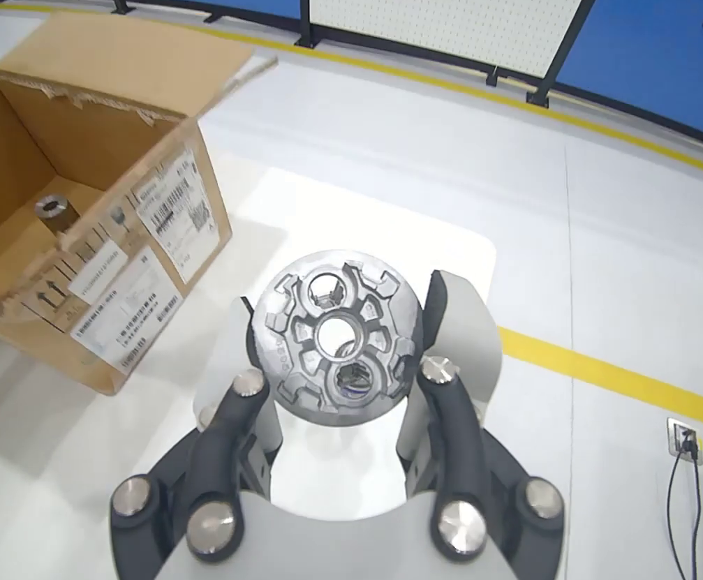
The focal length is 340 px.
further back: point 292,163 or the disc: point 292,163
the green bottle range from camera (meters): Green bottle not visible.
